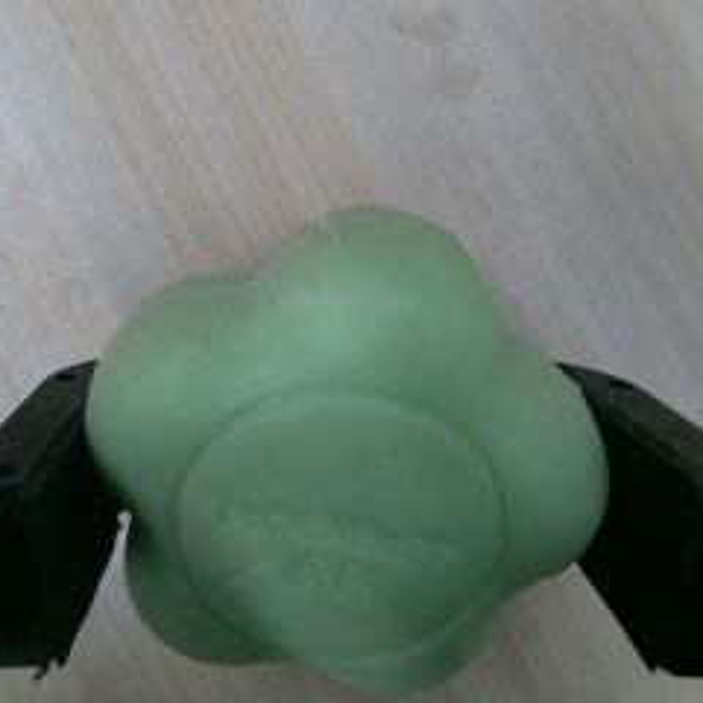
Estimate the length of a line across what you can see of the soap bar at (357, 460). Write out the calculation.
True span ≈ 5.7 cm
Endpoints: (126, 563), (557, 372)
Span in pixels = √((557 - 126)² + (563 - 372)²) = 471 px
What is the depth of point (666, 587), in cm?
7.0
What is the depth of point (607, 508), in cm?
8.1
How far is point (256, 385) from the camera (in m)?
0.07
